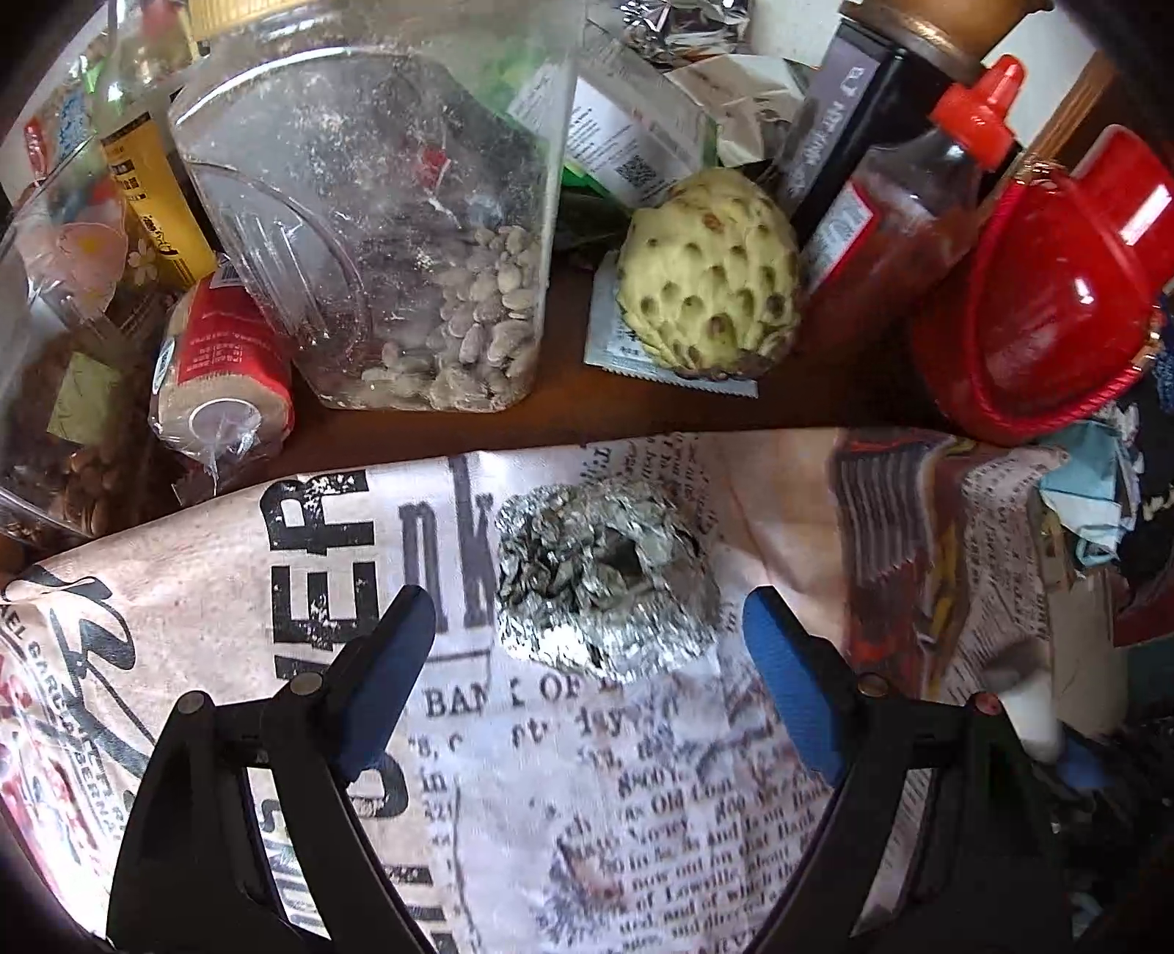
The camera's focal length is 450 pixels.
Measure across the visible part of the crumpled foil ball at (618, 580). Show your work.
Actual span ≈ 6.6 cm
Opposite edges: (497, 580), (715, 580)
Span in pixels = 715 − 497 = 218 px
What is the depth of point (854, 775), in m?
0.049
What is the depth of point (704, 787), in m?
0.122
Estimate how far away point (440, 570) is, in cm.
13.6
